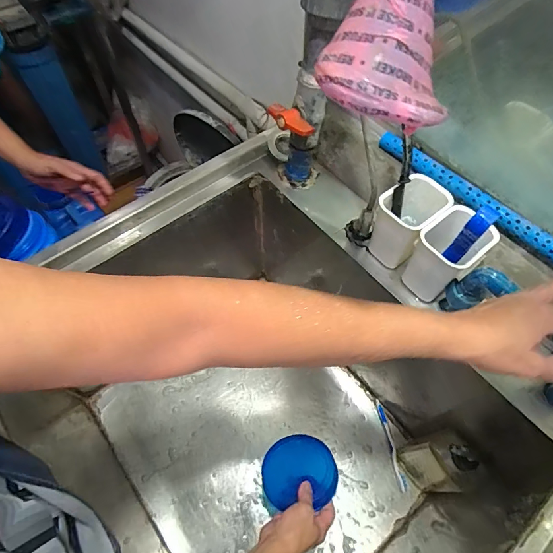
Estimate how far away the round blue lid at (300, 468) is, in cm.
61.1
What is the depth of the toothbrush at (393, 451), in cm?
79.4
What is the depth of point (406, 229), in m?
0.504
